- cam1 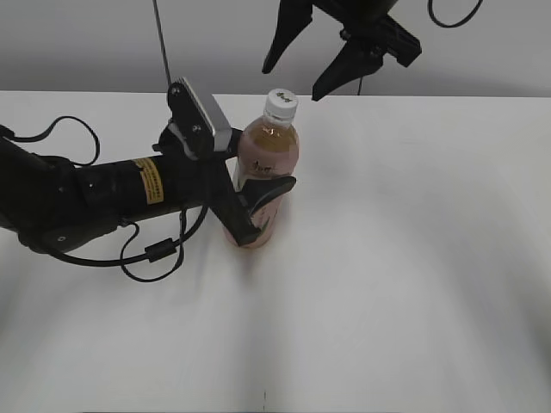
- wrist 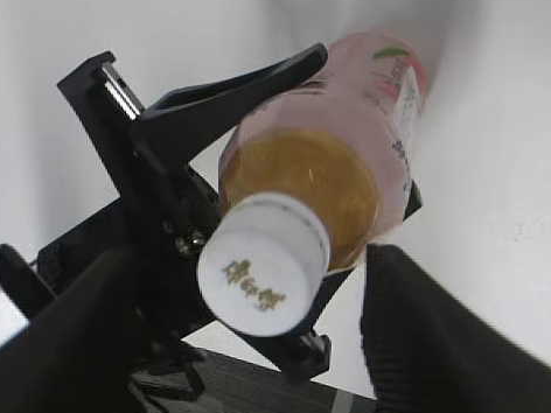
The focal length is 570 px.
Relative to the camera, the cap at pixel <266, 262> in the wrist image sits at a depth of 10.9 centimeters.
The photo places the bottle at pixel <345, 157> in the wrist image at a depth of 13.9 centimeters.
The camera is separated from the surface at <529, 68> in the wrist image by 29.8 centimeters.
